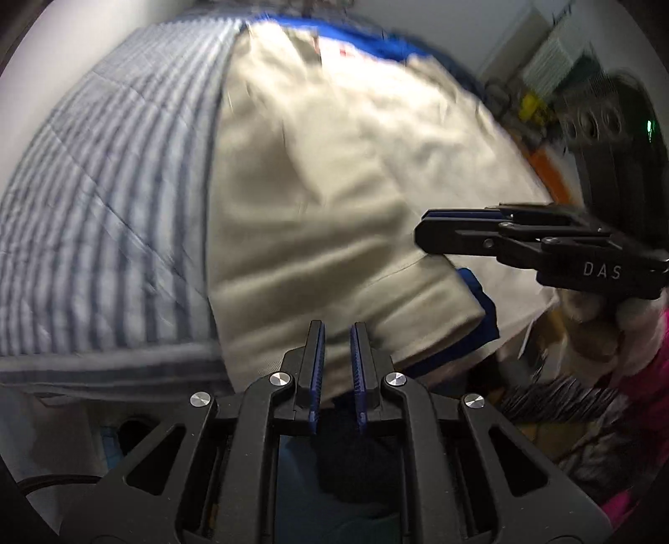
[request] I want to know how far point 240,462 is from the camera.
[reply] About 4.5 centimetres.
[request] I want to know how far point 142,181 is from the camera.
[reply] About 15.3 centimetres.
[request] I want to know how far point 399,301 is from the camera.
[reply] About 13.3 centimetres.
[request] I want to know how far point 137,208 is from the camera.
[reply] About 14.4 centimetres.
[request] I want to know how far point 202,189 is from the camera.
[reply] About 17.1 centimetres.
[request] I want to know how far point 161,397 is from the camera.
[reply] About 11.2 centimetres.
